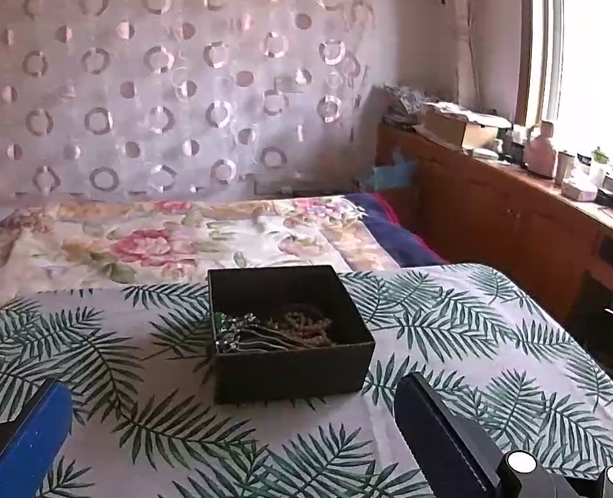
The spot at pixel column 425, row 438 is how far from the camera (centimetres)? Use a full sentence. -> Measured from the camera, the spot at pixel column 425, row 438 is 9.3 cm away.
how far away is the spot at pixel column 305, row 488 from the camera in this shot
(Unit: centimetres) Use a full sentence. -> From the viewpoint of this photo, the spot at pixel column 305, row 488 is 24.6 cm away.
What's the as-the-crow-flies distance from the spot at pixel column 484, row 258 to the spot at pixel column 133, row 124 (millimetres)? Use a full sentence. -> The spot at pixel column 484, row 258 and the spot at pixel column 133, row 124 sit about 1825 mm from each other.
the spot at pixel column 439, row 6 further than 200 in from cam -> No
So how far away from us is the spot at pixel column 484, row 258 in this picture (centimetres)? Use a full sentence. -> From the lens, the spot at pixel column 484, row 258 is about 166.8 cm away.
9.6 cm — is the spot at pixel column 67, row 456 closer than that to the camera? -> No
